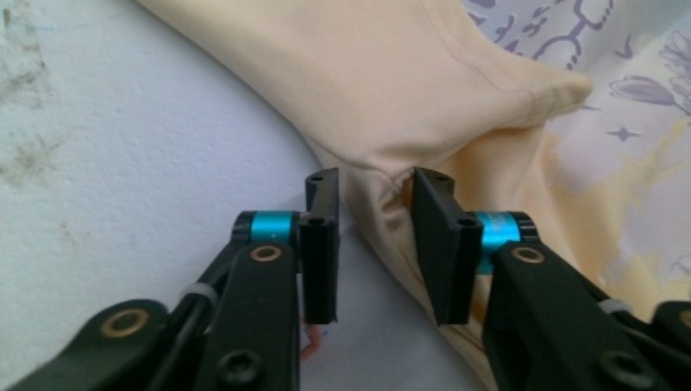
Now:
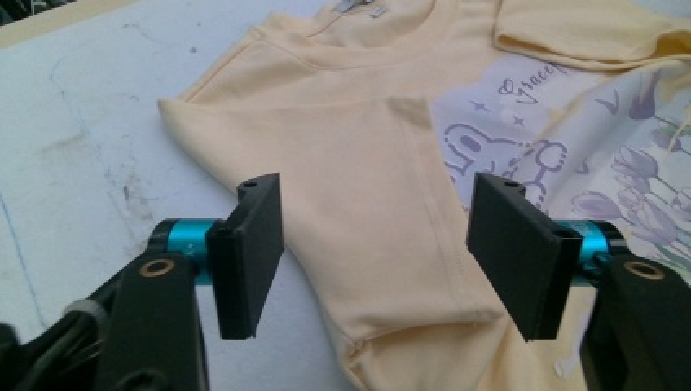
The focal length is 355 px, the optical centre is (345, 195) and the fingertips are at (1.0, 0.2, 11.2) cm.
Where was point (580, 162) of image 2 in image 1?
[623, 41]
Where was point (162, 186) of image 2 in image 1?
[61, 15]
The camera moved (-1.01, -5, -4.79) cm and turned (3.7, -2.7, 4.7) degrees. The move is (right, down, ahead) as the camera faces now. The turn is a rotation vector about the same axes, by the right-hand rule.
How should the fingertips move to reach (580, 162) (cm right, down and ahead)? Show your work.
In image 1: (623, 41)
Lens distortion: small
With the camera's turn undone = (623, 41) rotated by (-3.7, 2.7, -4.7) degrees = (630, 39)
Shift in y = 39 - 162 = -123 px
Pixels from centre = 39 - 195 = -156 px
Depth = (focal length · move down - pixels from centre · move ahead) / shift = (355 · (-5) - (-156) · (-4.79)) / (-123) = (-1775 - 747.24) / (-123) = -2522.24 / (-123) = 20.5 cm
Right of the camera ≈ 13.7 cm
Down from the camera ≈ -2.0 cm
Offset = (right, down, depth) - fingertips = (13.7, -2.0, 20.5) - (1.0, 0.2, 11.2) = (12.7, -2.2, 9.3) cm
Between the fingers? no
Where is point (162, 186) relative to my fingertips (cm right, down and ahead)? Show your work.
In image 1: (61, 15)
Lens distortion: small
With the camera's turn undone = (61, 15) rotated by (-3.7, 2.7, -4.7) degrees = (83, 70)
Shift in y = 70 - 186 = -116 px
Pixels from centre = 70 - 195 = -125 px
Depth = (focal length · move down - pixels from centre · move ahead) / shift = (355 · (-5) - (-125) · (-4.79)) / (-116) = (-1775 - 598.75) / (-116) = -2373.75 / (-116) = 20.5 cm
Right of the camera = (x - centre x) · depth / focal length = (162 - 345) · 20.5 / 355 = -10.6 cm
Down from the camera = (y - centre y) · depth / focal length = (186 - 195) · 20.5 / 355 = -0.5 cm
Offset = (right, down, depth) - fingertips = (-10.6, -0.5, 20.5) - (1.0, 0.2, 11.2) = (-11.6, -0.7, 9.3) cm
Between the fingers? no
